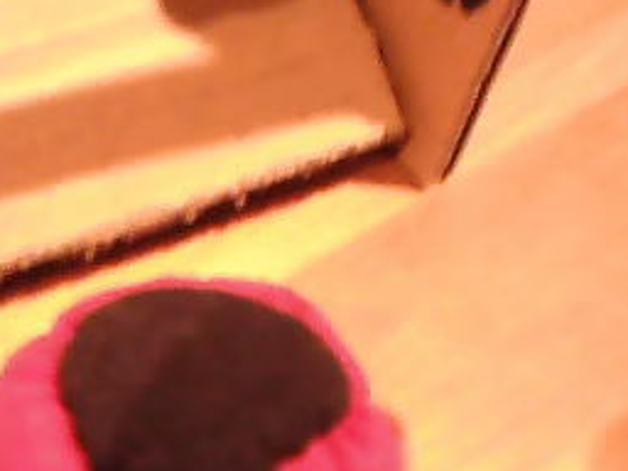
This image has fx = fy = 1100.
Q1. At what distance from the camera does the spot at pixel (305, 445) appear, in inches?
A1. 4.0 inches.

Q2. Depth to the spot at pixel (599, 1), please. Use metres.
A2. 0.237 metres.

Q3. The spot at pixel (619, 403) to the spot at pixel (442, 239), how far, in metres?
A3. 0.037 metres.

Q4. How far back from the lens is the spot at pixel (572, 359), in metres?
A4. 0.179 metres.

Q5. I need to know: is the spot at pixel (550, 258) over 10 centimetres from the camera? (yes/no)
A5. Yes.

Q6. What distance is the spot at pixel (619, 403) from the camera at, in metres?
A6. 0.175 metres.

